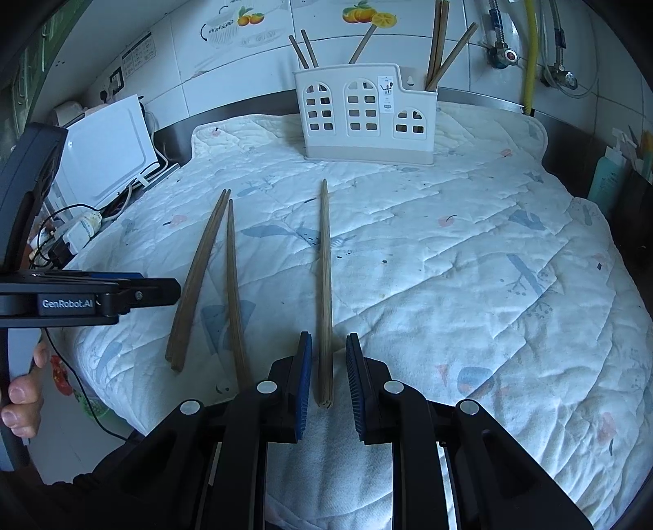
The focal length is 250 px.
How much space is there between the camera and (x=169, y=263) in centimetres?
20.1

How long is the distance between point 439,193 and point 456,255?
102 mm

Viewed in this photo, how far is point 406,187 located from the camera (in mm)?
249

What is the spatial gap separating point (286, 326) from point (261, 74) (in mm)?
537

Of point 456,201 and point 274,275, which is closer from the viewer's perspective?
point 274,275

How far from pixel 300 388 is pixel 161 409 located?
9.5cm

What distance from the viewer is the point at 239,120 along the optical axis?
44.9cm

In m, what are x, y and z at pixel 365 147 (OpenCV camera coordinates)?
(0.054, -0.175, 0.305)

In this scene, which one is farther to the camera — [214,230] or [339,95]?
[339,95]

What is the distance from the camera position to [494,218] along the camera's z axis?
195 mm

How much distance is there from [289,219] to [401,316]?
140 mm

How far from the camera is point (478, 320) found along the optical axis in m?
0.125

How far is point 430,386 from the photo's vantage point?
0.104 m

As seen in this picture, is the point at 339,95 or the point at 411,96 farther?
the point at 339,95

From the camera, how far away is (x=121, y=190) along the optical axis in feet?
1.440

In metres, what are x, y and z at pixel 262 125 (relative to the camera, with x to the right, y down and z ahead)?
(-0.132, -0.317, 0.446)

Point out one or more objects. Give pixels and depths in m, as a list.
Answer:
- quilted mat (490, 265): 0.152 m
- white utensil caddy (369, 118): 0.275 m

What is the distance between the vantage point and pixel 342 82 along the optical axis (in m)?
0.248
